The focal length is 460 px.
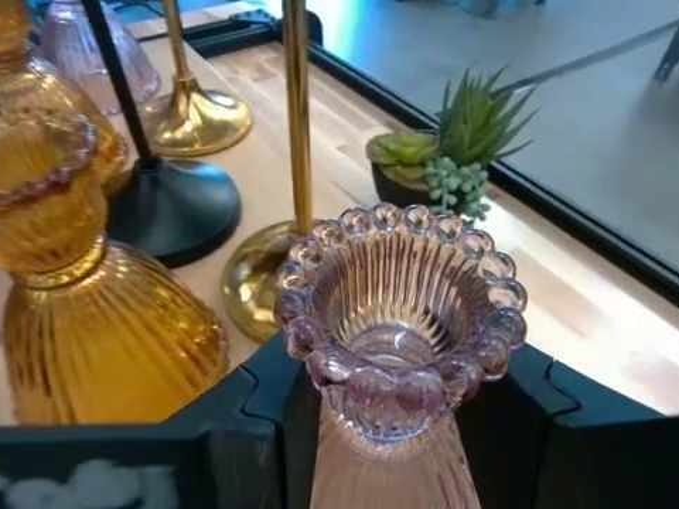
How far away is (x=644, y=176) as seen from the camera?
1886mm

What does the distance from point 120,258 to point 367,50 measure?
2.838 metres

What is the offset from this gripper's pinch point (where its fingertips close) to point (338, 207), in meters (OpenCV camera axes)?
(-0.013, -0.040, 0.111)

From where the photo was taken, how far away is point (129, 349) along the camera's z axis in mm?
128

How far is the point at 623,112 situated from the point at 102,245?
2.670 meters

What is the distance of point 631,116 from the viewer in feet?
7.230

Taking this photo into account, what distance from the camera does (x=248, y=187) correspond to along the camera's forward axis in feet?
0.756

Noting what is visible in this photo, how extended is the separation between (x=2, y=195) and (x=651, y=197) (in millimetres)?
2159

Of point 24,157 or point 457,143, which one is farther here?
point 457,143

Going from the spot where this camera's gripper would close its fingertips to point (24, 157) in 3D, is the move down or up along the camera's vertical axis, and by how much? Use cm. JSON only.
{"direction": "up", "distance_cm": 4.0}

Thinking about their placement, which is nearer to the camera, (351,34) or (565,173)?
(565,173)

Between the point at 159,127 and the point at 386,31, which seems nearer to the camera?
the point at 159,127

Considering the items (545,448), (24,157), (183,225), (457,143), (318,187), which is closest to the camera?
(545,448)

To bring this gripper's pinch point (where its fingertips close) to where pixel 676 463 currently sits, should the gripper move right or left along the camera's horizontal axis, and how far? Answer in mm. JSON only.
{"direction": "right", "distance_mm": 19}

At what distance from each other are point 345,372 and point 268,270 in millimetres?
118

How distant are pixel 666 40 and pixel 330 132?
3372 millimetres

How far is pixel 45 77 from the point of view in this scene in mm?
211

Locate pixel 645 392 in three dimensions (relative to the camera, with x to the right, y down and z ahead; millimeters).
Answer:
(213, 96, 315)

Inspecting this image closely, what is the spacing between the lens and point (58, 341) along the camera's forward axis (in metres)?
0.121

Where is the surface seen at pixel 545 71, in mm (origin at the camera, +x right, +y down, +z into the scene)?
(1151, -1024, 2529)

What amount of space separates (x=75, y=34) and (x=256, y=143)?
118 mm

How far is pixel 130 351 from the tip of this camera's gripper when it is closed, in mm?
73

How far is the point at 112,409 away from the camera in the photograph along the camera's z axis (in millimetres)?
129

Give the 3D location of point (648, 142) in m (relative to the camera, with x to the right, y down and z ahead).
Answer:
(1.416, -0.515, 2.060)

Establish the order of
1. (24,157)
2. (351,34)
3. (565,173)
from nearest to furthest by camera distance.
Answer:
(24,157) < (565,173) < (351,34)

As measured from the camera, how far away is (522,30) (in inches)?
114.74

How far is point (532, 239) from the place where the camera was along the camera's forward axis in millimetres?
417
